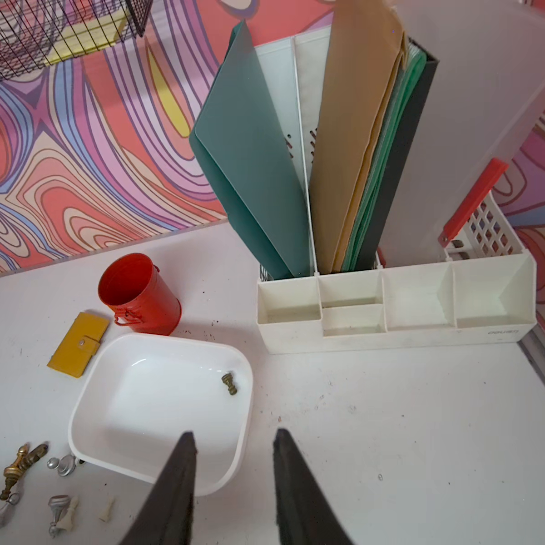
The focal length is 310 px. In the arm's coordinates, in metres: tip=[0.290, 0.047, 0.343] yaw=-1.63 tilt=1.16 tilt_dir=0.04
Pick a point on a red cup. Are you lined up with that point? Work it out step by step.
Red cup: at (138, 307)
Where the gripper would land if lowered vertically: (303, 514)
Offset right in the image ~ -0.214 m
Offset up in the image ~ 0.234 m
Image right, in the arm's axes = (cos(yaw), sin(yaw)) = (cos(-1.63), sin(-1.63)) = (-0.059, -0.998)
Image up, in the arm's axes = (-sin(yaw), cos(yaw)) = (0.998, -0.059)
Move = offset right * image right + offset up * image up = -0.214 * (-0.059, -0.998) + 0.234 * (0.998, -0.059) = (0.246, 0.200) m
Goal = tip + move = (0.290, 0.047) + (0.246, 0.200) = (0.536, 0.247) m
Length of the move = sqrt(0.246**2 + 0.200**2) = 0.317 m
Lined up (within 0.02 m)? 0.317 >= 0.02, so no
